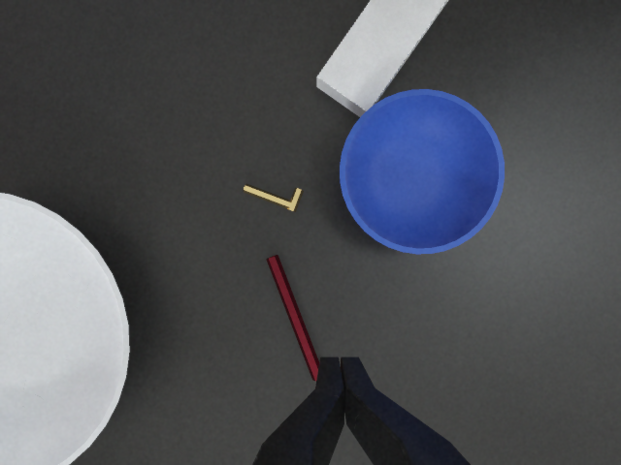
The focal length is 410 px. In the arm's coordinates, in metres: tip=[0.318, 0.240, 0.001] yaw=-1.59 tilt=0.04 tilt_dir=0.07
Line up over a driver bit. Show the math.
Driver bit: at (294, 315)
Spot straight below the gripper: (329, 313)
Gap right in the picture ≈ -0.021 m
Gap up in the picture ≈ 0.001 m
Picture right, in the arm's axes = (cos(yaw), sin(yaw)) = (cos(-1.59), sin(-1.59)) = (-0.019, -1.000)
Picture up, in the arm's axes = (-sin(yaw), cos(yaw)) = (1.000, -0.019)
Move = gap right × picture right + gap up × picture up = -0.021 × (-0.019, -1.000) + 0.001 × (1.000, -0.019) = (0.001, 0.021) m
New position = tip + move = (0.318, 0.240) + (0.001, 0.021) = (0.319, 0.261) m
Length of the move = √(0.001² + 0.021²) = 0.021 m
Lined up to begin with (within 0.02 m)? 0.021 ≥ 0.02, so no
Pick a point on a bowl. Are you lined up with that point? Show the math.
Bowl: at (422, 171)
Spot straight below the gripper: (329, 313)
Gap right in the picture ≈ 0.053 m
Gap up in the picture ≈ 0.082 m
Picture right, in the arm's axes = (cos(yaw), sin(yaw)) = (cos(-1.59), sin(-1.59)) = (-0.019, -1.000)
Picture up, in the arm's axes = (-sin(yaw), cos(yaw)) = (1.000, -0.019)
Move = gap right × picture right + gap up × picture up = 0.053 × (-0.019, -1.000) + 0.082 × (1.000, -0.019) = (0.081, -0.055) m
New position = tip + move = (0.318, 0.240) + (0.081, -0.055) = (0.399, 0.185) m
Length of the move = √(0.081² + (-0.055)²) = 0.098 m
Lined up (within 0.02 m)? 0.098 ≥ 0.02, so no
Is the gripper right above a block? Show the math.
Block: at (375, 50)
Spot straight below the gripper: (329, 313)
Gap right in the picture ≈ 0.025 m
Gap up in the picture ≈ 0.147 m
Picture right, in the arm's axes = (cos(yaw), sin(yaw)) = (cos(-1.59), sin(-1.59)) = (-0.019, -1.000)
Picture up, in the arm's axes = (-sin(yaw), cos(yaw)) = (1.000, -0.019)
Move = gap right × picture right + gap up × picture up = 0.025 × (-0.019, -1.000) + 0.147 × (1.000, -0.019) = (0.147, -0.028) m
New position = tip + move = (0.318, 0.240) + (0.147, -0.028) = (0.465, 0.212) m
Length of the move = √(0.147² + (-0.028)²) = 0.150 m
Lined up (within 0.02 m)? 0.150 ≥ 0.02, so no
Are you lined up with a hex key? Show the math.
Hex key: at (276, 198)
Spot straight below the gripper: (329, 313)
Gap right in the picture ≈ -0.031 m
Gap up in the picture ≈ 0.068 m
Picture right, in the arm's axes = (cos(yaw), sin(yaw)) = (cos(-1.59), sin(-1.59)) = (-0.019, -1.000)
Picture up, in the arm's axes = (-sin(yaw), cos(yaw)) = (1.000, -0.019)
Move = gap right × picture right + gap up × picture up = -0.031 × (-0.019, -1.000) + 0.068 × (1.000, -0.019) = (0.069, 0.030) m
New position = tip + move = (0.318, 0.240) + (0.069, 0.030) = (0.387, 0.270) m
Length of the move = √(0.069² + 0.030²) = 0.075 m
Lined up (within 0.02 m)? 0.075 ≥ 0.02, so no
